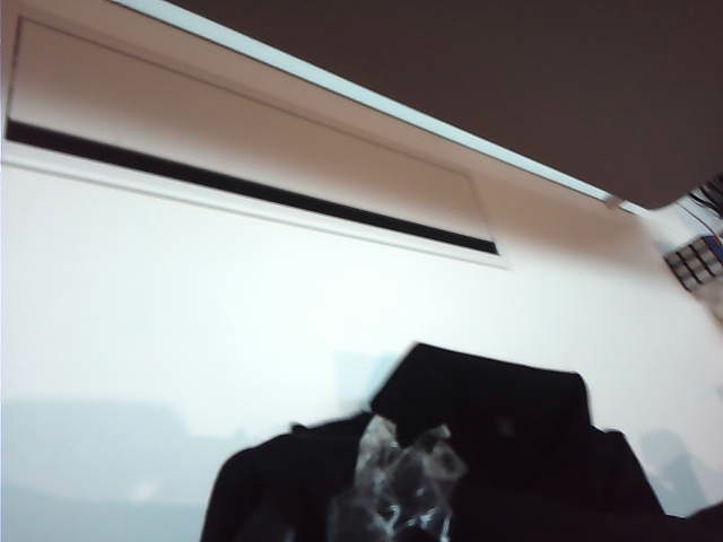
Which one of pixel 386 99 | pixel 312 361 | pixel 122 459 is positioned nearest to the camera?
pixel 122 459

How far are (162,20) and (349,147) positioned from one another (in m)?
0.162

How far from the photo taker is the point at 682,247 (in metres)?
0.735

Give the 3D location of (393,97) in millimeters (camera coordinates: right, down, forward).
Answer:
(20, -159, 466)

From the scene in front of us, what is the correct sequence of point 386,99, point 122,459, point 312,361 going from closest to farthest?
point 122,459 < point 312,361 < point 386,99

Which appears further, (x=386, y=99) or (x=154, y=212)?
(x=386, y=99)

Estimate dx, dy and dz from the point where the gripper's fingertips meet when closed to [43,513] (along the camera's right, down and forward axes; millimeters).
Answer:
(-109, 49, 90)

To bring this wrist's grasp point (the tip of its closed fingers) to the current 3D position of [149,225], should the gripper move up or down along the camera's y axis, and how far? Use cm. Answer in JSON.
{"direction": "up", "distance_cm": 6.3}

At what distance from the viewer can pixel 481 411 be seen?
1.057 ft

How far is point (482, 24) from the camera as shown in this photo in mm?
408

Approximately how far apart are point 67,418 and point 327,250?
182 mm

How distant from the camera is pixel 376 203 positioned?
40.7cm

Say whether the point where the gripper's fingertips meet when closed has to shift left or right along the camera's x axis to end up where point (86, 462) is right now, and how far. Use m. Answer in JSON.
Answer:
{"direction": "left", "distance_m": 0.102}

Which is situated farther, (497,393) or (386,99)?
(386,99)

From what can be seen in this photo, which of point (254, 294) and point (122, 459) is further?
point (254, 294)

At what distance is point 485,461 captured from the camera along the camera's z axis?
0.315m

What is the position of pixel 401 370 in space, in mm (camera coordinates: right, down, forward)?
(18, 59, 309)

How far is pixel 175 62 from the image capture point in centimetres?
35.3

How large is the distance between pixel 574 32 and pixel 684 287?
0.476 metres

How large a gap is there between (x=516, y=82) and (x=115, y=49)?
32.9 cm

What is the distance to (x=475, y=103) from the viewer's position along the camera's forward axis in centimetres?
48.8

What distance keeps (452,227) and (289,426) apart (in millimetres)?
256

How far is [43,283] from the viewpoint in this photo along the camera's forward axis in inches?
8.95

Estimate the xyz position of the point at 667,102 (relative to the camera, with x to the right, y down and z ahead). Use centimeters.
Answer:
(30.3, -17.4, 52.7)

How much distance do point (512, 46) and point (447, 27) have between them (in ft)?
0.208

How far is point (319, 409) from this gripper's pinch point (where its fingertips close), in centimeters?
18.4

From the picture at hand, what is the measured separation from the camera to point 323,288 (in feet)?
1.062
